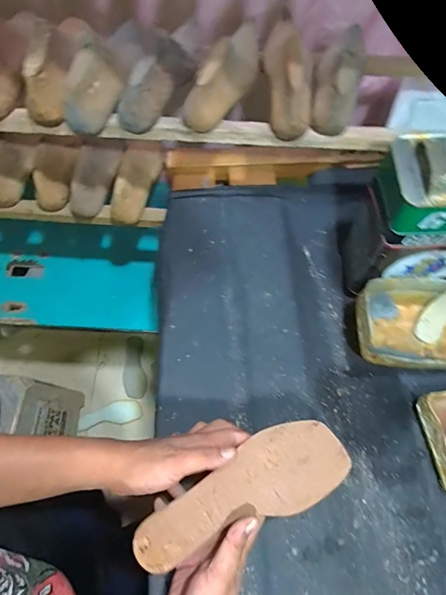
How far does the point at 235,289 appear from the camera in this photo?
0.623 meters

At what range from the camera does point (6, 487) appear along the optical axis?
1.131 feet

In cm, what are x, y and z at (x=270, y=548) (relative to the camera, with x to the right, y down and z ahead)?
(6.0, 31.6, 47.1)

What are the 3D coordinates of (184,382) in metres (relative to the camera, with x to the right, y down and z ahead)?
(-0.058, 0.125, 0.554)

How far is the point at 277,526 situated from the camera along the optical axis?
48.0cm

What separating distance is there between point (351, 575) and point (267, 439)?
224 millimetres

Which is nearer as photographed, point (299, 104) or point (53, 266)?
point (299, 104)

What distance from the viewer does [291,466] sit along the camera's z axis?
0.404 metres

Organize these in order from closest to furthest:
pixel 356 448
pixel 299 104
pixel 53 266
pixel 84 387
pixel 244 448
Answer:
pixel 244 448 < pixel 299 104 < pixel 356 448 < pixel 53 266 < pixel 84 387

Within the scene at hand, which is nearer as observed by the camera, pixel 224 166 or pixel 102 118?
pixel 102 118

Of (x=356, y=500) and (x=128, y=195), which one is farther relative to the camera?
(x=128, y=195)

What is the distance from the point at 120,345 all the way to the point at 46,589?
3.824 feet

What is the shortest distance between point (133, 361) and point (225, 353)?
97.5 cm

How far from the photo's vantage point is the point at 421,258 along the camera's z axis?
513 mm

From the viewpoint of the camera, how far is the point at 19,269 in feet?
3.121

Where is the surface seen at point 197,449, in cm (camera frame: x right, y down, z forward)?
(-2.5, 14.8, 36.5)

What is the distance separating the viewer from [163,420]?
0.526 m

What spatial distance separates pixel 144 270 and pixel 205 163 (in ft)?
0.996

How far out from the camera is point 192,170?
734mm

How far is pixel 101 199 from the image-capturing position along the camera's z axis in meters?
0.701

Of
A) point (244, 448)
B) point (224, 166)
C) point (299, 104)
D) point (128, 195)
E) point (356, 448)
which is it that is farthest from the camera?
point (224, 166)

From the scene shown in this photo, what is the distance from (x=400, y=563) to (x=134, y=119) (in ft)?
2.198

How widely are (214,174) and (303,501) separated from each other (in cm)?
57.8
